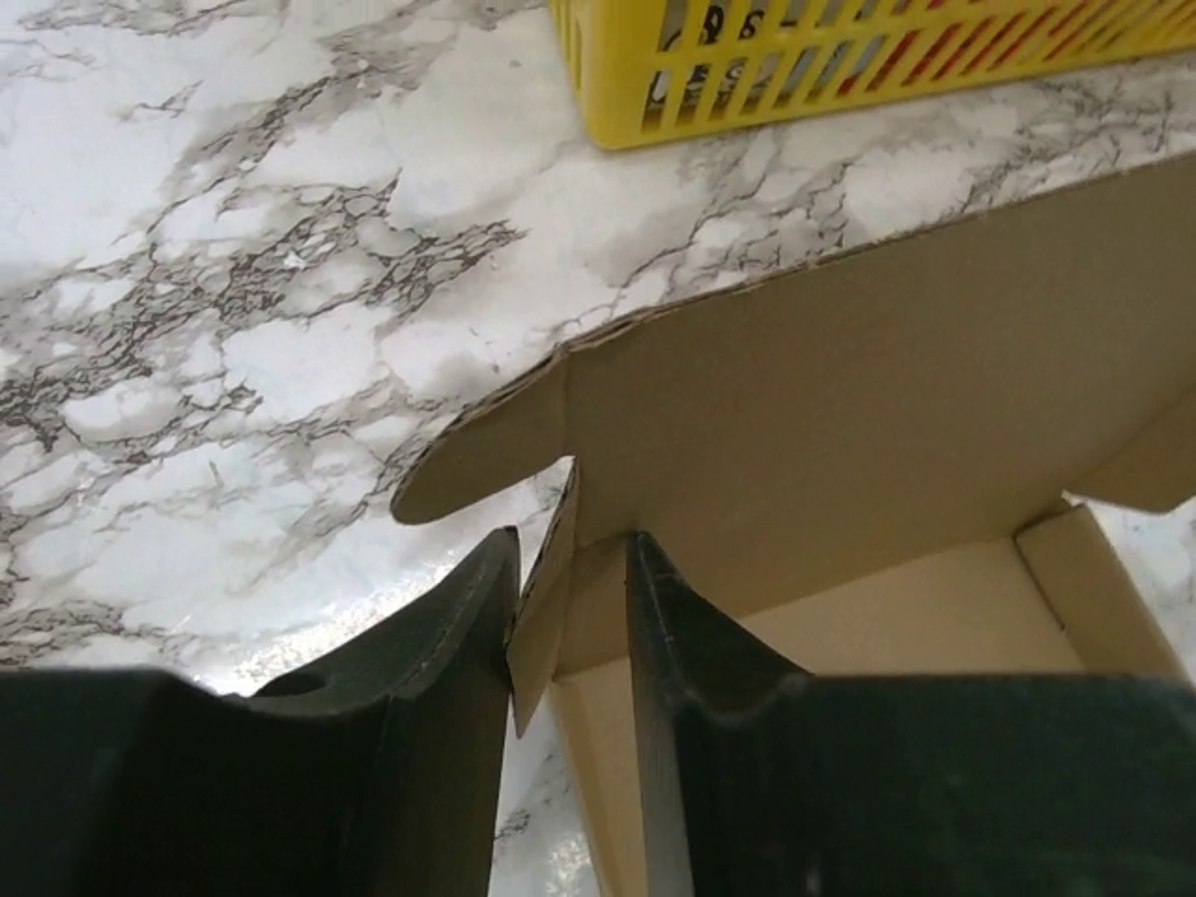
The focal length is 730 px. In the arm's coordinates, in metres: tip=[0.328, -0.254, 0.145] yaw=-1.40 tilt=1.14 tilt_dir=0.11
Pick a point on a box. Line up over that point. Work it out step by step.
Box: pixel (897, 412)
Where the gripper would land: (568, 555)
Error right in the image: about 0.071 m
Error up in the image: about 0.031 m
Image right, in the arm's axes = (cos(yaw), sin(yaw)) = (cos(-1.40), sin(-1.40)) = (0.170, -0.985)
Image up, in the arm's axes = (-sin(yaw), cos(yaw)) = (0.985, 0.170)
Move = error right * image right + error up * image up = 0.071 * (0.170, -0.985) + 0.031 * (0.985, 0.170) = (0.043, -0.065) m
New position = tip + move = (0.328, -0.254) + (0.043, -0.065) = (0.371, -0.319) m
Distance to move = sqrt(0.043^2 + (-0.065)^2) = 0.078 m
Already lined up (within 0.02 m)? 0.078 >= 0.02, so no
